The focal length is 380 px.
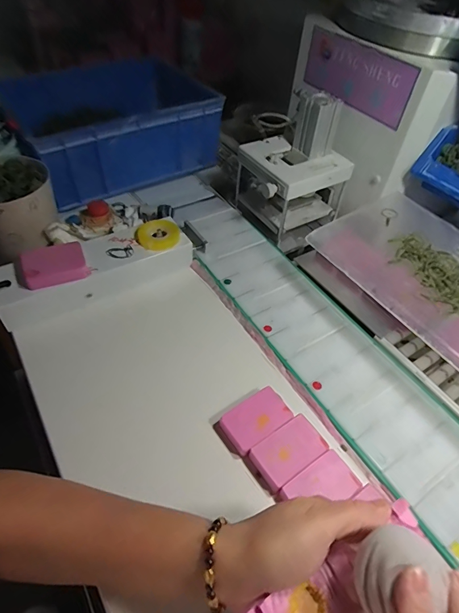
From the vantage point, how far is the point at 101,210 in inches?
21.68

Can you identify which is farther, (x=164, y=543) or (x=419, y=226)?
(x=419, y=226)

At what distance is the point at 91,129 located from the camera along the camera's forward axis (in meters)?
0.56

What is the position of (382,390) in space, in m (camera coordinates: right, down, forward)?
(0.175, 0.096, 0.437)

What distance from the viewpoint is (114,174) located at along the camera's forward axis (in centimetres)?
63.7

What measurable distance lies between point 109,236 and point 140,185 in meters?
0.20

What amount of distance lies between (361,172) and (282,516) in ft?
1.67

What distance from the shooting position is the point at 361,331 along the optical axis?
1.637 ft

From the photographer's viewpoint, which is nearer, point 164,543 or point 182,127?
point 164,543

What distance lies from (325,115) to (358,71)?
3.13 inches

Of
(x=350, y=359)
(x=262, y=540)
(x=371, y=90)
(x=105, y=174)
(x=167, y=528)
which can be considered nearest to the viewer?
(x=262, y=540)

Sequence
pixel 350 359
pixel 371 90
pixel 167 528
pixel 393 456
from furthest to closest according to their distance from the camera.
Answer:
1. pixel 371 90
2. pixel 350 359
3. pixel 393 456
4. pixel 167 528

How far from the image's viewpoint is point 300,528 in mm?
242

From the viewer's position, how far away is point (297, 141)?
586 millimetres

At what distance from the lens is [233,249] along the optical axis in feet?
1.93

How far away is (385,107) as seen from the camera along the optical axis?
20.90 inches

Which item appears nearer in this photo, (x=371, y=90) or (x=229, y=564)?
(x=229, y=564)

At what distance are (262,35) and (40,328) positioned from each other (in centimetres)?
86.5

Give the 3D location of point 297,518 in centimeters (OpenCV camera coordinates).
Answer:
(4.4, 13.7, 24.6)

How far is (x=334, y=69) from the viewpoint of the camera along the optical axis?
22.73 inches

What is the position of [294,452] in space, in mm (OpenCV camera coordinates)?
(64, 144, 376)

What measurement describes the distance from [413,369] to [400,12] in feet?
1.49

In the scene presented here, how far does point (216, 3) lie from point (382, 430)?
3.844ft
